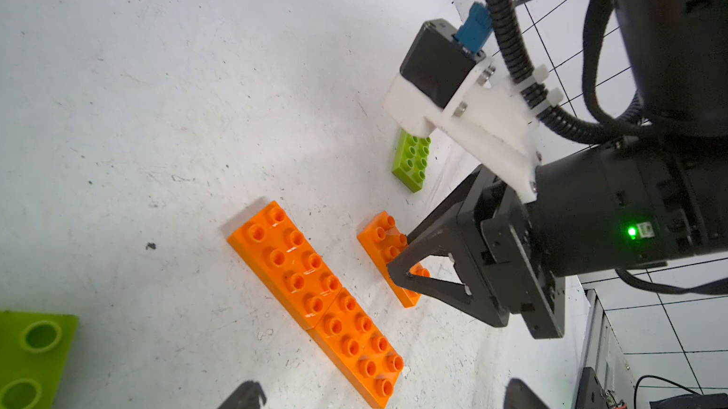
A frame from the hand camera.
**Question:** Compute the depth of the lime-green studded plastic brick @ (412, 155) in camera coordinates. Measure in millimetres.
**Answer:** The estimated depth of the lime-green studded plastic brick @ (412, 155) from the camera is 286 mm.

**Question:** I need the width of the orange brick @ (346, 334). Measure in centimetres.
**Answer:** The true width of the orange brick @ (346, 334) is 3.2 cm.

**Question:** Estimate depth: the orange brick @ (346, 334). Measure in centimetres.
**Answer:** The orange brick @ (346, 334) appears at a camera distance of 18.2 cm.

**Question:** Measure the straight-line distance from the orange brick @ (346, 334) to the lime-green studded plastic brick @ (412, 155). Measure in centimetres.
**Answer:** Going straight from the orange brick @ (346, 334) to the lime-green studded plastic brick @ (412, 155) covers 16.2 cm.

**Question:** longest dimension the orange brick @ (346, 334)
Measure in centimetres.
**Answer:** Measured along its longest side, the orange brick @ (346, 334) is about 6.0 cm.

